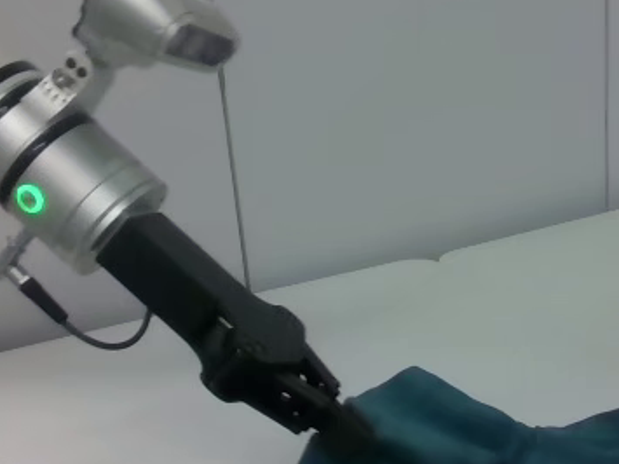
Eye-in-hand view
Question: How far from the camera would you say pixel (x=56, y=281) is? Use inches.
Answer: The distance from the camera to pixel (x=56, y=281) is 35.4 in.

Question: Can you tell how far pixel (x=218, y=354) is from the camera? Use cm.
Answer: In this image, the depth of pixel (x=218, y=354) is roughly 52.0 cm.

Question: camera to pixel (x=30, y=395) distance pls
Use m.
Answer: Along the camera's viewing axis, pixel (x=30, y=395) is 0.796 m out.

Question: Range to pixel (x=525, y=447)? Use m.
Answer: The z-distance from the camera to pixel (x=525, y=447) is 0.615 m.

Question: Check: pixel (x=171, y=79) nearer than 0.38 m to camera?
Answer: No.

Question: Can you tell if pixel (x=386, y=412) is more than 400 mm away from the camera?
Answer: Yes.

